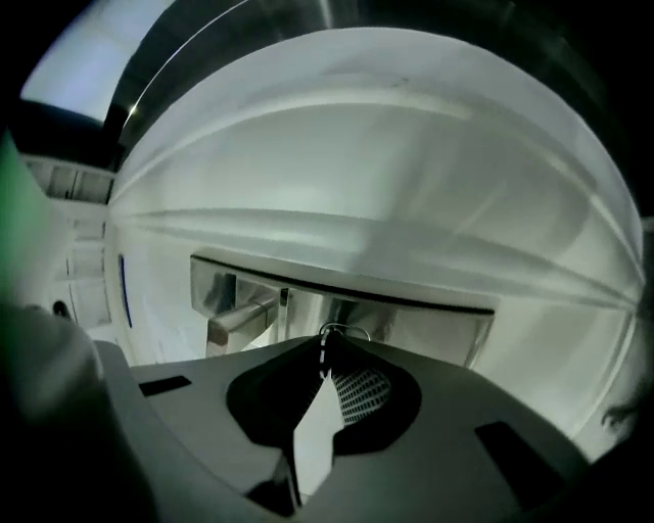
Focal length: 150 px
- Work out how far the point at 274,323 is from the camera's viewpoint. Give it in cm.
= 12.8
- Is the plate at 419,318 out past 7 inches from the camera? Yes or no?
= No
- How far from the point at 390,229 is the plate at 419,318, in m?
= 0.072
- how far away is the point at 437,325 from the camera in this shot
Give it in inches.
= 3.9
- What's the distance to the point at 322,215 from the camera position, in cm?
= 9.1
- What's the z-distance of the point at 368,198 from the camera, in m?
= 0.081
